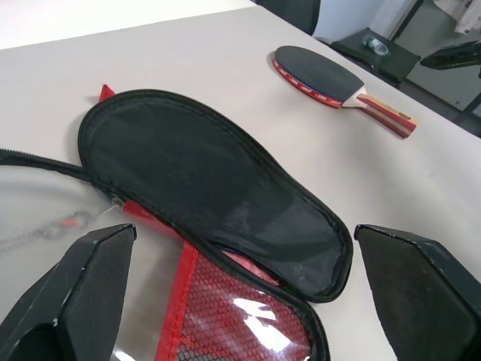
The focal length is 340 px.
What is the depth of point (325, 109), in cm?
47.0
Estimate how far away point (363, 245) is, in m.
0.10
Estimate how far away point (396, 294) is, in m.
0.08
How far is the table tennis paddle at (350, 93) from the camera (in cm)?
49.7
